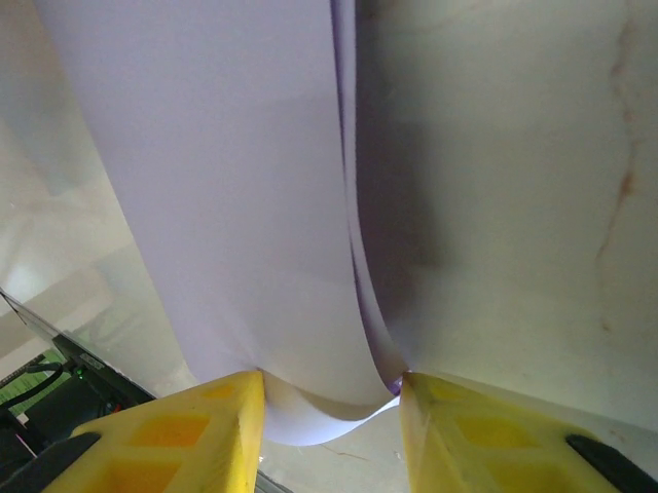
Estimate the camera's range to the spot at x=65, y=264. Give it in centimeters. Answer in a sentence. Seen from the camera, the spot at x=65, y=264 lies at a depth of 24.7 centimeters.
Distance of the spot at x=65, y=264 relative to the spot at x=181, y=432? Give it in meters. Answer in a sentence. Taking depth into account, the spot at x=181, y=432 and the spot at x=65, y=264 are 0.221 meters apart.
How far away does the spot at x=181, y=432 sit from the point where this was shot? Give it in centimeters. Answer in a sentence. Measured from the camera, the spot at x=181, y=432 is 7.3 centimeters away.
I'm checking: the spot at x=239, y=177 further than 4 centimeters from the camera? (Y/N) Y.
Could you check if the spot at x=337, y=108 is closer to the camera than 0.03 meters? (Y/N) N.
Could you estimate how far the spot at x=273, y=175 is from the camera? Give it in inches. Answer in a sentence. The estimated depth of the spot at x=273, y=175 from the camera is 3.0 inches.
